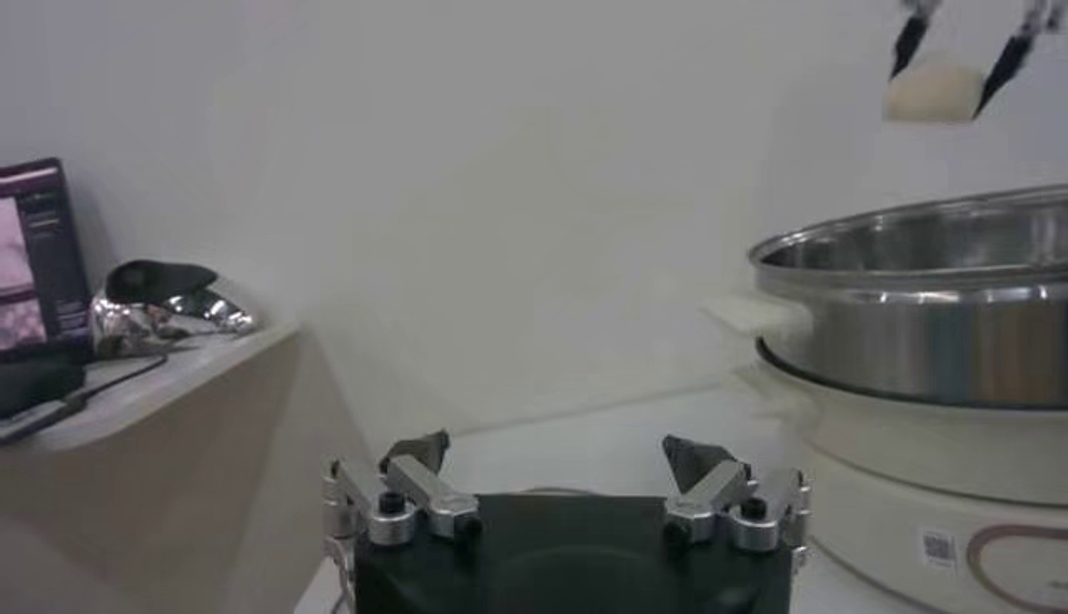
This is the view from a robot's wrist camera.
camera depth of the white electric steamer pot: 29.0 centimeters
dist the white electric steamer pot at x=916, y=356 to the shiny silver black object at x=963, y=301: 3.7 centimeters
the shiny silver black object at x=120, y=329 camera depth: 64.2 centimeters
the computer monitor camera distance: 68.6 centimeters
